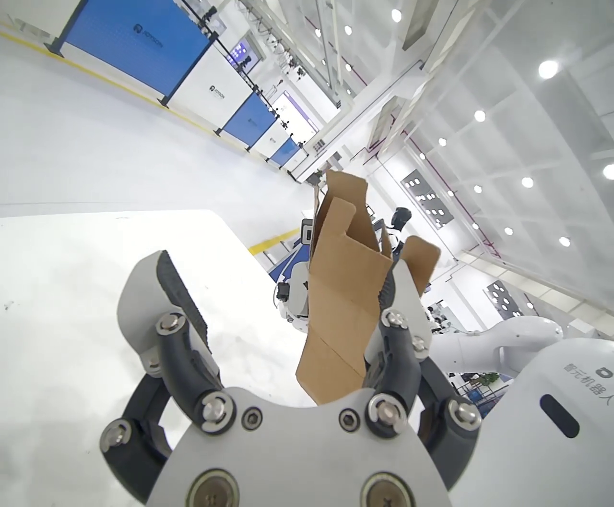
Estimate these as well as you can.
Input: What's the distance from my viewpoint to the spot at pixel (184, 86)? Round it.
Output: 118 in
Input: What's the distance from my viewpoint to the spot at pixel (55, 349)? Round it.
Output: 10 in
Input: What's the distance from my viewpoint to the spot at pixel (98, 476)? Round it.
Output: 8 in
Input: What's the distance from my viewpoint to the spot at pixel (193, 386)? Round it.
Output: 3 in
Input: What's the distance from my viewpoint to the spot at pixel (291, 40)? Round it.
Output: 218 in
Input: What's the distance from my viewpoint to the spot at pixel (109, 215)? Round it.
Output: 17 in
